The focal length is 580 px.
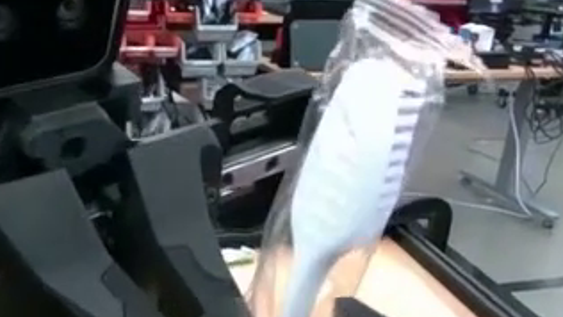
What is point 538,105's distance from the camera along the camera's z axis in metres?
3.09

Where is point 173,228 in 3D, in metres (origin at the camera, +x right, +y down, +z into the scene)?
(-0.027, 0.017, 0.138)

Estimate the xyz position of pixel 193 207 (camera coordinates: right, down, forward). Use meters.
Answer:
(-0.022, 0.013, 0.143)

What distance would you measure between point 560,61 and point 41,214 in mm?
3010

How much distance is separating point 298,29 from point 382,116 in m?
2.23

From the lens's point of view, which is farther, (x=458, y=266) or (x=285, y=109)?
(x=458, y=266)

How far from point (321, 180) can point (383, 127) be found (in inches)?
0.54

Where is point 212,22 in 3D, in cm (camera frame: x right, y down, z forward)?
(-26.4, -50.6, 220.7)

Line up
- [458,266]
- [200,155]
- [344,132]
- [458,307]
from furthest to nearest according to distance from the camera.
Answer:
[458,266] → [458,307] → [200,155] → [344,132]

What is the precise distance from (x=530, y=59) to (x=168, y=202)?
111.67 inches

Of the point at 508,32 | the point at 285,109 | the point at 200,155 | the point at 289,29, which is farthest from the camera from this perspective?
the point at 508,32

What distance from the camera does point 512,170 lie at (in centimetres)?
310.7

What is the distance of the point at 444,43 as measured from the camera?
0.347ft

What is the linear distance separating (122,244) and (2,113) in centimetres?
4.7

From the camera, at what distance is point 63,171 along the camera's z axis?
131 millimetres

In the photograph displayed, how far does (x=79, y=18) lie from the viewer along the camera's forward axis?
145mm

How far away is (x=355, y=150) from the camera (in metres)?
0.10

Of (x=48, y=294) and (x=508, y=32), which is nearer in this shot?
(x=48, y=294)

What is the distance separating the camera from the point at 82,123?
0.15 metres

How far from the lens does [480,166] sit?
3687 mm

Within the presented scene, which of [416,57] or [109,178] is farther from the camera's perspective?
[109,178]

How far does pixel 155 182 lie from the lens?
0.14m

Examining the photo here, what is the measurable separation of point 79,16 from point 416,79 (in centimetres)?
8.8
